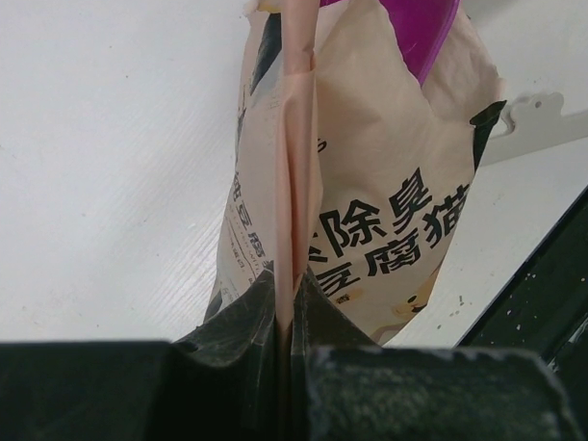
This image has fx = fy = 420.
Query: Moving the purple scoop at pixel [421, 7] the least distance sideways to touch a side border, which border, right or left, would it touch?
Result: right
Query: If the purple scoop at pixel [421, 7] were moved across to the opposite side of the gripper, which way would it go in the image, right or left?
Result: left
